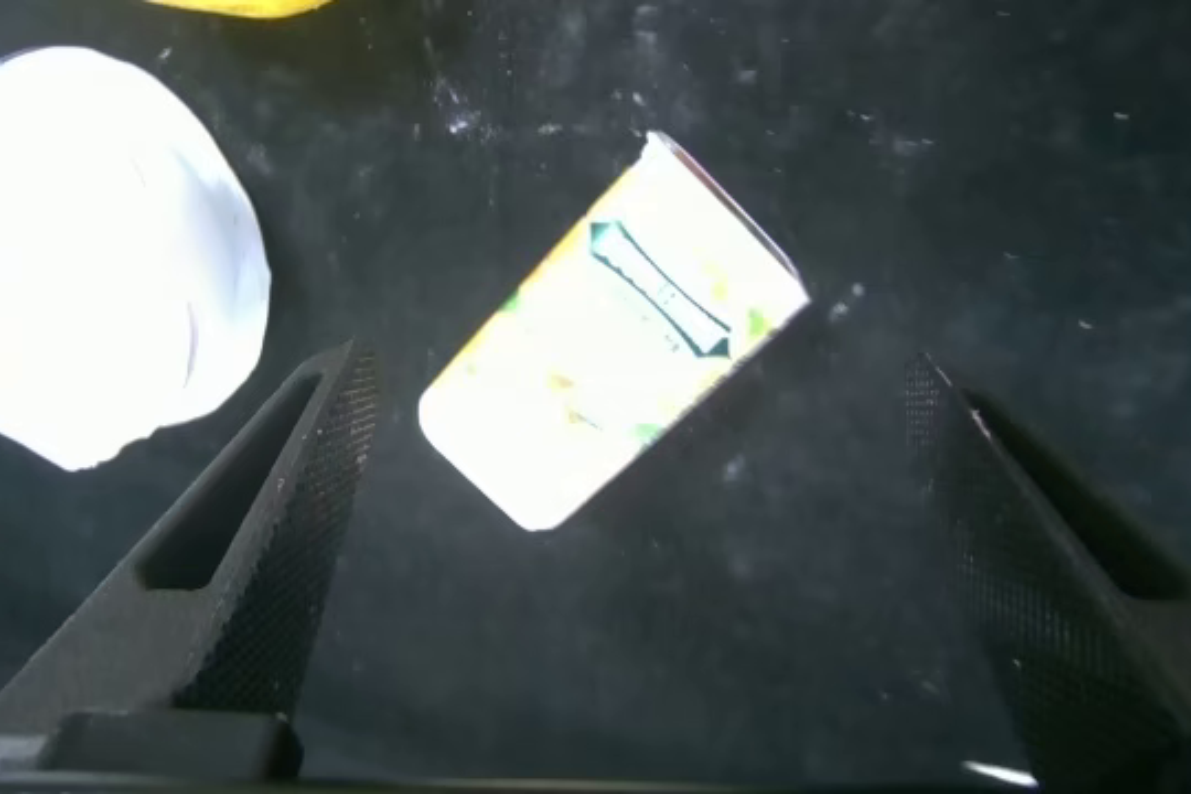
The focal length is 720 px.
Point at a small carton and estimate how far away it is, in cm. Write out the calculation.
Location: (609, 331)
Opposite edges: (478, 489), (738, 207)
Apparent size = sqrt((738 - 478)^2 + (489 - 207)^2) = 384 px
True size ≈ 8.2 cm
Distance from the camera = focal length * true size / apparent size = 720 * 8.2 / 384 = 15.4 cm
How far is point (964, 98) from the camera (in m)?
0.149
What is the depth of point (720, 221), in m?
0.131
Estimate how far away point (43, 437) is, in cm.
19.3
